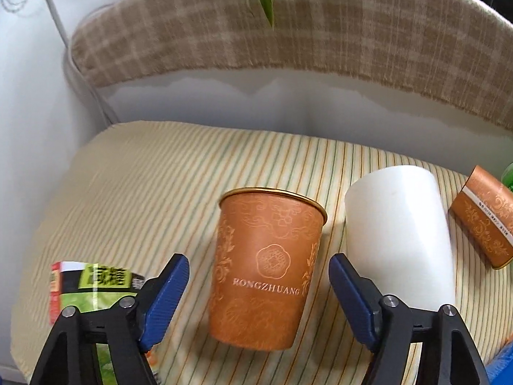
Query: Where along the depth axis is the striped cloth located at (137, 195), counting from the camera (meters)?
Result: 0.22 meters
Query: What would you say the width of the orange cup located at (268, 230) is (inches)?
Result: 2 inches
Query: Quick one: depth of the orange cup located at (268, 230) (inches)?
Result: 4 inches
